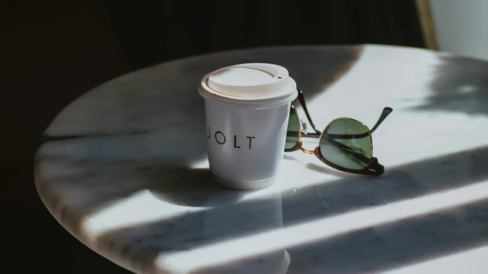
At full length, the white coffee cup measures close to 0.1m.
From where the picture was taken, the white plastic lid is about 1.3m away.
